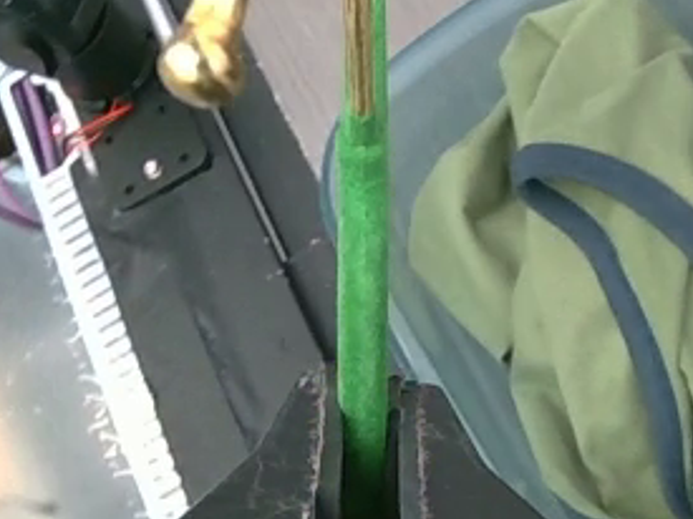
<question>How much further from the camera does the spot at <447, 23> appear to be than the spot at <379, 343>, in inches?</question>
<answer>~15.1 inches</answer>
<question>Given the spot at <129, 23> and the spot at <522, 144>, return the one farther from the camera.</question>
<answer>The spot at <129, 23></answer>
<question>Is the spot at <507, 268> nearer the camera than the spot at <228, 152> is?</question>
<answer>Yes</answer>
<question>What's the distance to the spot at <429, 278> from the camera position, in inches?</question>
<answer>~20.4 inches</answer>
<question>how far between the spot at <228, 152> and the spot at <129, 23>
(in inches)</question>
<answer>~3.9 inches</answer>
